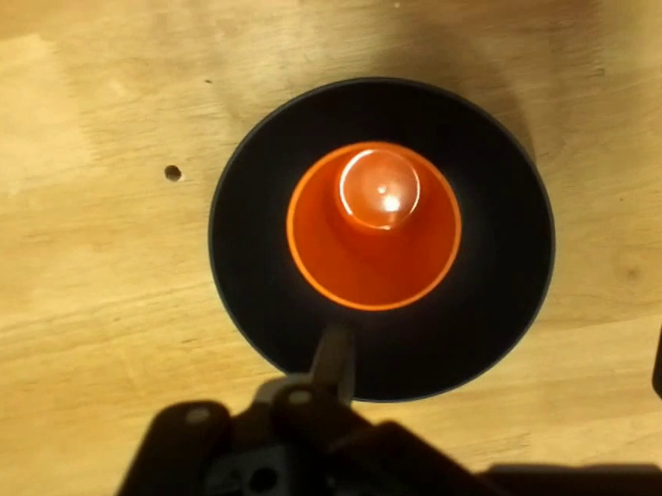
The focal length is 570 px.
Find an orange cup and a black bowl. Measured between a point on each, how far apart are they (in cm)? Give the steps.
Orange cup: at (374, 219), depth ≈ 33.6 cm
Black bowl: at (429, 343), depth ≈ 32.3 cm
Difference across the image ≈ 7.9 cm
Depth difference = 33.6 − 32.3 = 1.3 cm
Distance = √(difference across the image² + depth difference²) = √(7.9² + 1.3²) = 8.0 cm
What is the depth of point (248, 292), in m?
0.300
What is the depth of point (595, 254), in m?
0.349
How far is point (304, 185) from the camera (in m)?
0.298
